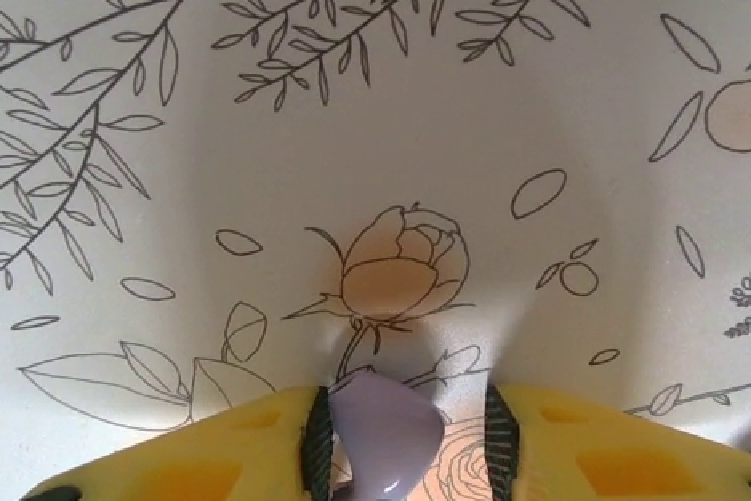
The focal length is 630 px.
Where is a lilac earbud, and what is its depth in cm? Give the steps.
Pixel: (388, 426)
Endpoints: (345, 450), (435, 454)
Span in pixels = √((435 − 345)² + (454 − 450)²) = 90 px
True span ≈ 1.3 cm
Distance = focal length × true span / span in pixels = 630 × 1.3 / 90 = 9.1 cm
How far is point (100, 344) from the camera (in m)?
0.091
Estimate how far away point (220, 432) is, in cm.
7.4
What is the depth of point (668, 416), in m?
0.091
